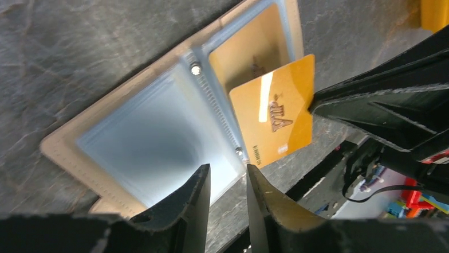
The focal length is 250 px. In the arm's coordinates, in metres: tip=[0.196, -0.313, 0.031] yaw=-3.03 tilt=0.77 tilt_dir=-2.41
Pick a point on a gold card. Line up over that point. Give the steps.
Gold card: pixel (272, 100)
Going straight down, the gripper lands at: (211, 157)
Offset right in the image ≈ 0.035 m
Offset up in the image ≈ 0.035 m
Image right, in the arm's axes = (cos(yaw), sin(yaw)) = (cos(-3.03), sin(-3.03)) = (-0.994, -0.111)
Image up, in the arm's axes = (-sin(yaw), cos(yaw)) = (0.111, -0.994)
Move = offset right × image right + offset up × image up = 0.035 × (-0.994, -0.111) + 0.035 × (0.111, -0.994) = (-0.031, -0.039) m
New position = tip + move = (0.196, -0.313) + (-0.031, -0.039) = (0.165, -0.352) m
Distance to move = √((-0.031)² + (-0.039)²) = 0.050 m
Lined up before the move (within 0.02 m)? 0.050 ≥ 0.02, so no
